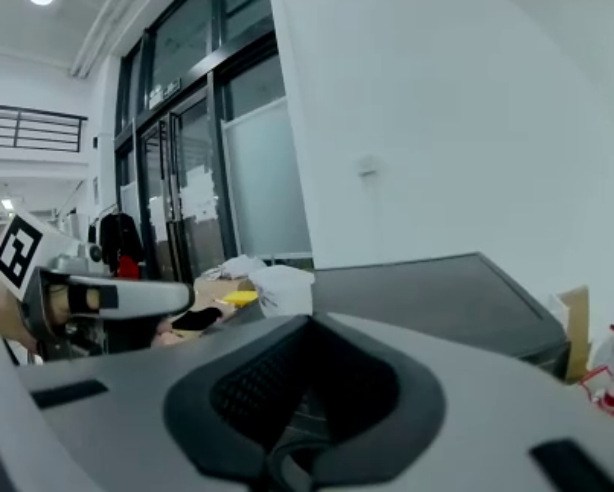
Estimate depth: the spot at x=99, y=189. I need it in meters. Answer in JSON.
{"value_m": 2.77}
For the spot at x=415, y=47 and the spot at x=118, y=314, whose distance to the camera is larger? Answer in JSON.
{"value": "spot at x=415, y=47"}
How far does the spot at x=159, y=25 lie from the point of view of this shot (meters)? Answer in JSON.
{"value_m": 2.17}
Compare the depth of the spot at x=115, y=111 and the spot at x=214, y=23; which is closer to the camera? Answer in JSON.
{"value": "spot at x=214, y=23"}
I want to know how far the spot at x=153, y=111 is from the camera. I need it in meters. Answer in JSON.
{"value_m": 2.20}
Work out how far the spot at x=214, y=23 is from the spot at x=153, y=111. I need it in meters. Answer in JSON.
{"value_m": 1.29}
The spot at x=415, y=47 and the spot at x=115, y=111: distance (meters)? Answer in JSON.
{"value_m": 4.39}
